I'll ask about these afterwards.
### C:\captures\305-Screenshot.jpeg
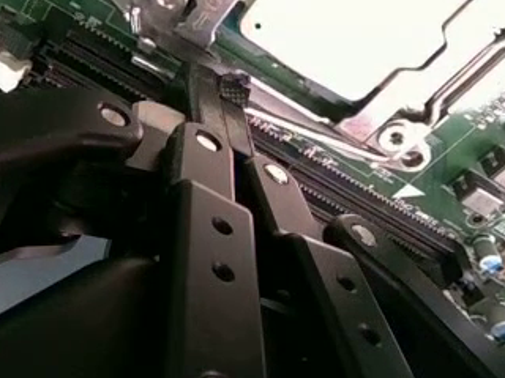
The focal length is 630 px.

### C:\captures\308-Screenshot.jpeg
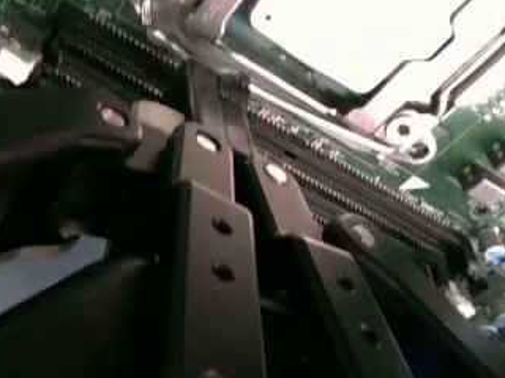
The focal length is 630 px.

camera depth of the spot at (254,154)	13.5 cm
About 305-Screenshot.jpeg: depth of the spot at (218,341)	7.4 cm
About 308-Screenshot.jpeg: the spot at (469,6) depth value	14.7 cm
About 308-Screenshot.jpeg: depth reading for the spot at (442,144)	18.1 cm
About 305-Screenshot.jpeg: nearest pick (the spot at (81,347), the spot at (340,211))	the spot at (81,347)
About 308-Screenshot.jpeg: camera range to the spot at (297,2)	14.3 cm
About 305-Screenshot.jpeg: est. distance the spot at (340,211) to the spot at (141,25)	8.1 cm
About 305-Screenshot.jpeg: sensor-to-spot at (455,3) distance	14.4 cm
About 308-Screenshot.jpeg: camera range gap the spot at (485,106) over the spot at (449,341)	7.0 cm
